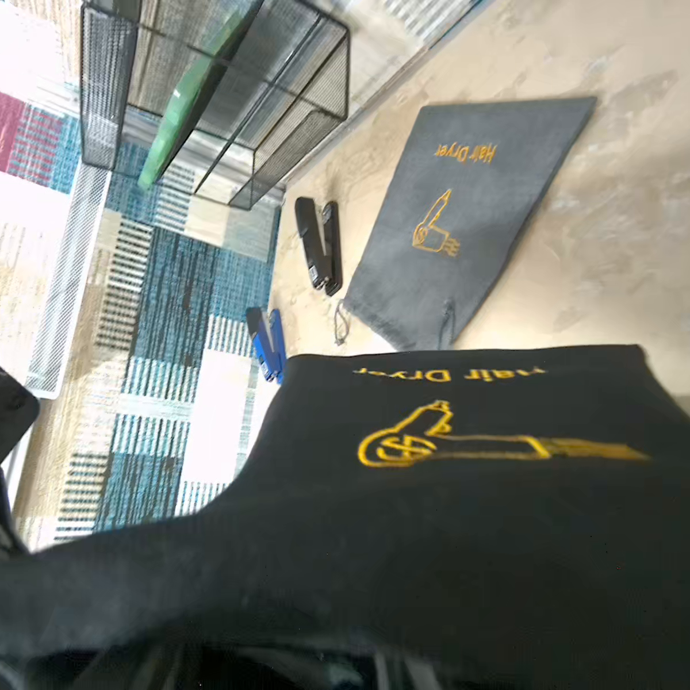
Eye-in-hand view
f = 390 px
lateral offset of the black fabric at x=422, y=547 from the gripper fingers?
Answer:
0.024 m right.
